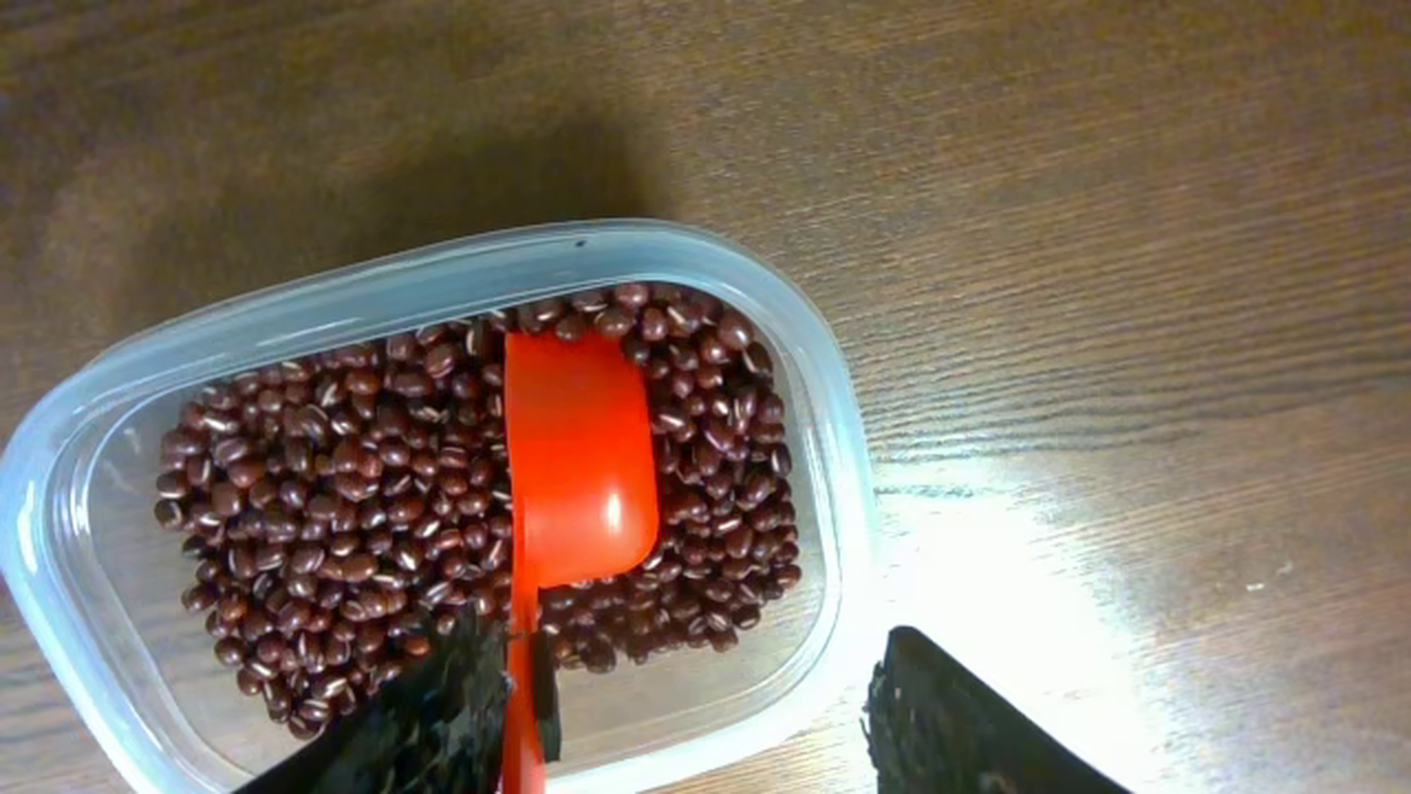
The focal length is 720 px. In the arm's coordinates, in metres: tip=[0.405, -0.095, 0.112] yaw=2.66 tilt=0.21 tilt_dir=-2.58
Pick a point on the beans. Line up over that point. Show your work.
Beans: pixel (309, 508)
Going straight down, the gripper lands at: (667, 475)
Gap right in the image ≈ -0.078 m
Gap up in the image ≈ -0.005 m
Image right, in the arm's axes = (cos(yaw), sin(yaw)) = (cos(2.66), sin(2.66)) = (-0.886, 0.463)
Image up, in the arm's axes = (-sin(yaw), cos(yaw)) = (-0.463, -0.886)
Move = gap right × image right + gap up × image up = -0.078 × (-0.886, 0.463) + (-0.005) × (-0.463, -0.886) = (0.071, -0.032) m
Goal = tip + move = (0.405, -0.095) + (0.071, -0.032) = (0.476, -0.127) m
Distance to move = √(0.071² + (-0.032)²) = 0.078 m
Lined up to begin with (within 0.02 m)? 0.078 ≥ 0.02, so no
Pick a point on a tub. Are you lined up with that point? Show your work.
Tub: pixel (827, 420)
Going straight down, the gripper lands at: (667, 475)
Gap right in the image ≈ 0.028 m
Gap up in the image ≈ 0.019 m
Image right, in the arm's axes = (cos(yaw), sin(yaw)) = (cos(2.66), sin(2.66)) = (-0.886, 0.463)
Image up, in the arm's axes = (-sin(yaw), cos(yaw)) = (-0.463, -0.886)
Move = gap right × image right + gap up × image up = 0.028 × (-0.886, 0.463) + 0.019 × (-0.463, -0.886) = (-0.034, -0.004) m
Goal = tip + move = (0.405, -0.095) + (-0.034, -0.004) = (0.371, -0.099) m
Distance to move = √((-0.034)² + (-0.004)²) = 0.034 m
Lined up (within 0.02 m)? 0.034 ≥ 0.02, so no
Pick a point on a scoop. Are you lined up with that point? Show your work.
Scoop: pixel (578, 451)
Going straight down, the gripper lands at: (667, 475)
Gap right in the image ≈ -0.018 m
Gap up in the image ≈ 0.011 m
Image right, in the arm's axes = (cos(yaw), sin(yaw)) = (cos(2.66), sin(2.66)) = (-0.886, 0.463)
Image up, in the arm's axes = (-sin(yaw), cos(yaw)) = (-0.463, -0.886)
Move = gap right × image right + gap up × image up = -0.018 × (-0.886, 0.463) + 0.011 × (-0.463, -0.886) = (0.011, -0.018) m
Goal = tip + move = (0.405, -0.095) + (0.011, -0.018) = (0.416, -0.113) m
Distance to move = √(0.011² + (-0.018)²) = 0.021 m
Lined up (within 0.02 m)? 0.021 ≥ 0.02, so no
